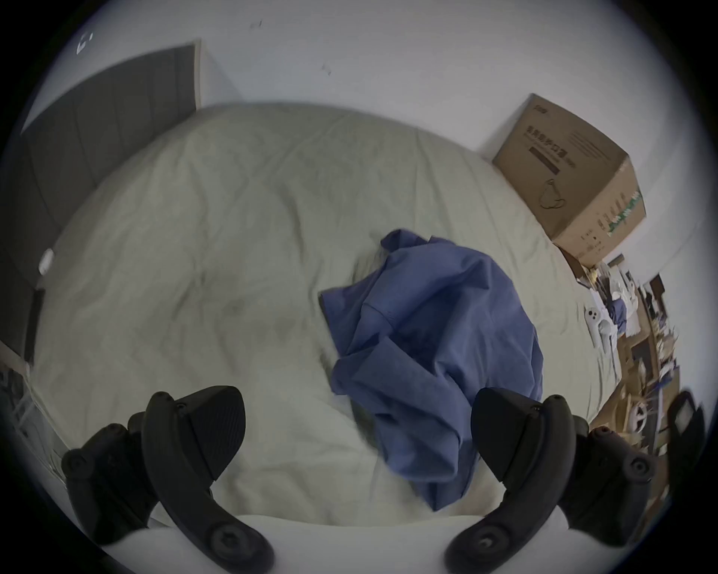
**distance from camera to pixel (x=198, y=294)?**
7.2 inches

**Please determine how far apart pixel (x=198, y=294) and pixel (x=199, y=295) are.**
0.1 inches

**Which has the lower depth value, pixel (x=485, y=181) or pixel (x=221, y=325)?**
Pixel (x=221, y=325)

